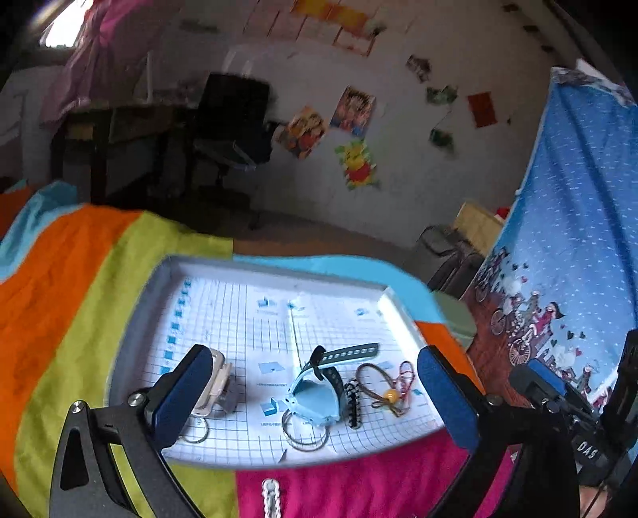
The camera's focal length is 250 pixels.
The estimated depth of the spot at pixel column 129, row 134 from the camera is 0.647 metres.
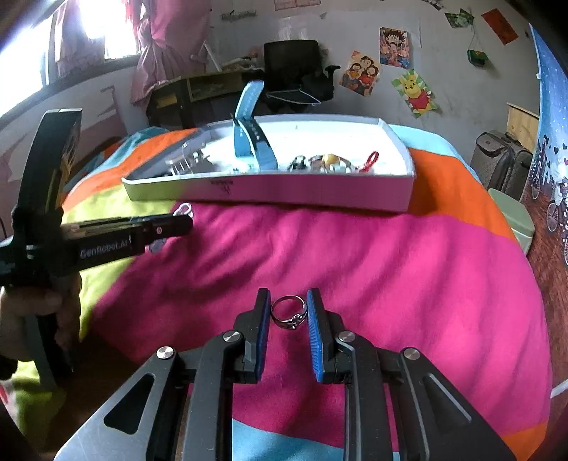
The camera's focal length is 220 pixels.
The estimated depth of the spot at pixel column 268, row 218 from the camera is 0.195 metres.
